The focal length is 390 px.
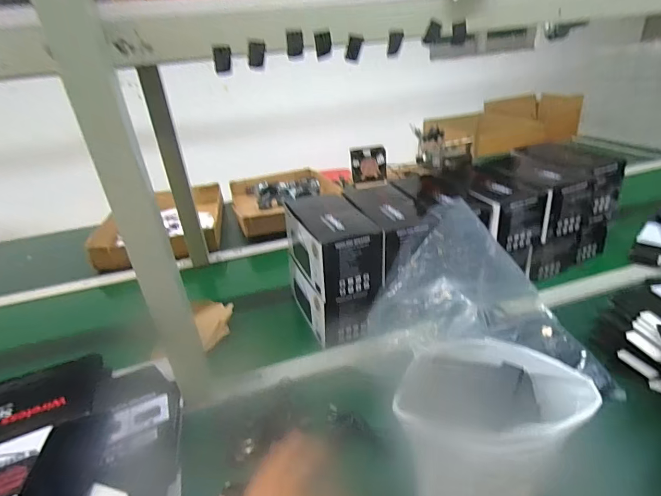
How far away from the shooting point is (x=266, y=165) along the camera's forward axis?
1.794 meters

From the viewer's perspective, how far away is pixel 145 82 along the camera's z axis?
0.765 m

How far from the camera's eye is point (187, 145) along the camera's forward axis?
141.5 cm

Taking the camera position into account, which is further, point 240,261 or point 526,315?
point 240,261

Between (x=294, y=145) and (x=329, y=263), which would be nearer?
(x=329, y=263)

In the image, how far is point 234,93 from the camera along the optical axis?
1592 millimetres

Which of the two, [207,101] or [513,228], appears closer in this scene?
[513,228]

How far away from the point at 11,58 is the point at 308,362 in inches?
21.32

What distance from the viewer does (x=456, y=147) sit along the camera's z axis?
4.616 feet

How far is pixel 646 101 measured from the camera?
5.047 feet

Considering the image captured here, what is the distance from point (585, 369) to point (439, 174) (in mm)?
1020

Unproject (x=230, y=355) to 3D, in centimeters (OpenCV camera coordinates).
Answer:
(-18.0, 19.3, 69.3)

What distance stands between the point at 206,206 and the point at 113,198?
966mm

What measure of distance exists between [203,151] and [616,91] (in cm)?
171.2

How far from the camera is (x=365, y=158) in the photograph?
139.6 centimetres

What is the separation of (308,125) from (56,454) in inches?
66.68

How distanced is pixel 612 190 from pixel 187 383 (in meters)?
0.858

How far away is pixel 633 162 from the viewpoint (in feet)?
4.768

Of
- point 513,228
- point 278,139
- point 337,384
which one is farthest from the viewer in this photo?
point 278,139

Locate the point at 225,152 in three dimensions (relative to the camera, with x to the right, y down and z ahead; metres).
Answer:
(-0.432, -0.396, 1.595)

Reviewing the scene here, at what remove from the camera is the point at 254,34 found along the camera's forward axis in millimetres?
423

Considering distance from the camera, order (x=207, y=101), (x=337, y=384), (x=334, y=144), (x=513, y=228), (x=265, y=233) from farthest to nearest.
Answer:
(x=334, y=144), (x=207, y=101), (x=265, y=233), (x=513, y=228), (x=337, y=384)

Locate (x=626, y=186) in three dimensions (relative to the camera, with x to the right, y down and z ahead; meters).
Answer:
(1.131, -0.234, 1.472)
